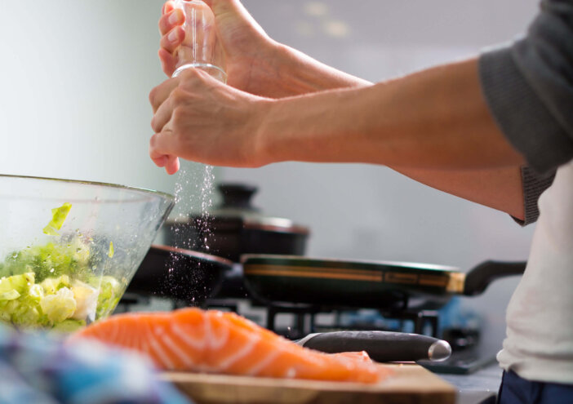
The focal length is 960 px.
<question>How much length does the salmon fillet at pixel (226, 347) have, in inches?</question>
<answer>8.7 in.</answer>
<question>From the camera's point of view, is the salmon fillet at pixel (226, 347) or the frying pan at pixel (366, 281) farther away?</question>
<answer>The frying pan.</answer>
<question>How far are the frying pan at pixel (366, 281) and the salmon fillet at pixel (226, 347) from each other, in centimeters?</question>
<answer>75.4 cm.</answer>
